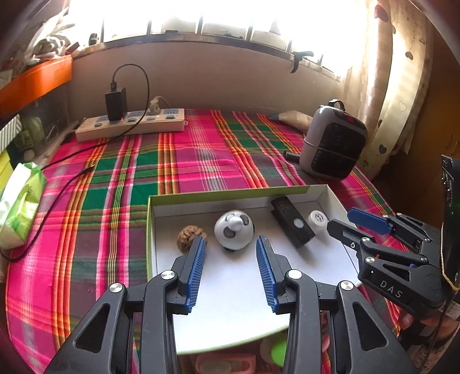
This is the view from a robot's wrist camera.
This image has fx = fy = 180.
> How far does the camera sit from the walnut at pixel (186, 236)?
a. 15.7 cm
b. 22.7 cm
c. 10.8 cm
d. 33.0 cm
a.
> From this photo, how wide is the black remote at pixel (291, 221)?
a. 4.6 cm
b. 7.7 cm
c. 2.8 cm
c.
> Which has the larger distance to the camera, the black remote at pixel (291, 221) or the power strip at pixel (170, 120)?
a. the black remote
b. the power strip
b.
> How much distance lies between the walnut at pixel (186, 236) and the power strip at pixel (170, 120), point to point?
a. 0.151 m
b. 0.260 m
b.
